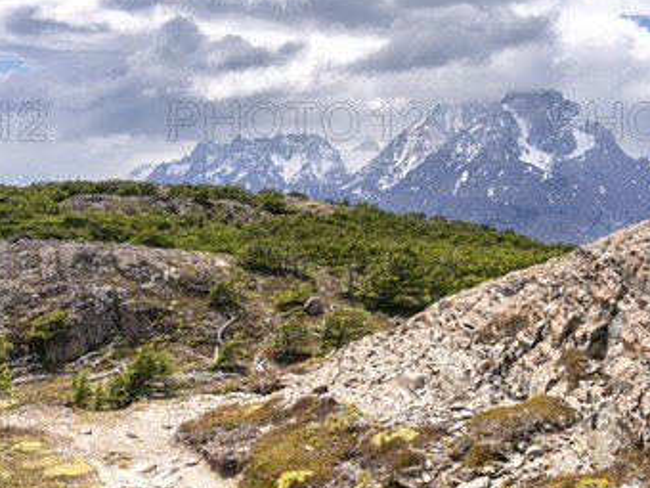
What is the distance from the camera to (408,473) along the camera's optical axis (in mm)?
24683

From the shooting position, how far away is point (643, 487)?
1948cm

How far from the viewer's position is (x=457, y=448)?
25.1 meters

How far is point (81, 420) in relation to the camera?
146ft

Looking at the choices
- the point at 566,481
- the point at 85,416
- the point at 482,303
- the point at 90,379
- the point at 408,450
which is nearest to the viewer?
the point at 566,481

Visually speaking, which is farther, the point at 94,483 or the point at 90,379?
the point at 90,379

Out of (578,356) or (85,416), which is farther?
(85,416)

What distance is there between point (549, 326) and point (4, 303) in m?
62.5

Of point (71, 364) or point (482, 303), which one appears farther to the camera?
point (71, 364)

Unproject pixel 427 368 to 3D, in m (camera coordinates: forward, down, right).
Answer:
(34.95, 6.63, 5.46)

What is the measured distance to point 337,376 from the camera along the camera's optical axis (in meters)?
39.6

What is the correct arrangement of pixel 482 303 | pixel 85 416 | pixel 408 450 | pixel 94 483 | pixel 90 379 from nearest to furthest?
pixel 408 450 → pixel 94 483 → pixel 482 303 → pixel 85 416 → pixel 90 379

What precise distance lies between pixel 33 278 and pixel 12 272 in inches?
148

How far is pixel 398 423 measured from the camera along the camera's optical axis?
29393 millimetres

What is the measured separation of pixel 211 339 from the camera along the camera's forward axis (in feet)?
242

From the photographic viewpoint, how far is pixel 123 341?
236 ft

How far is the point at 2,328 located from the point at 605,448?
210 ft

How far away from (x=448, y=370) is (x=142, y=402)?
82.7 feet

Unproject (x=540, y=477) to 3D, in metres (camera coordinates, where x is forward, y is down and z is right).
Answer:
(21.98, 7.93, 7.31)

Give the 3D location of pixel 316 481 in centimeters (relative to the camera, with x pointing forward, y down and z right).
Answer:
(2654, 958, -33)

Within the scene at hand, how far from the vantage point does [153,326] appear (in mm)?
75700

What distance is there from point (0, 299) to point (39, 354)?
11.3 meters

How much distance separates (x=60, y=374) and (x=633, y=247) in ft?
180
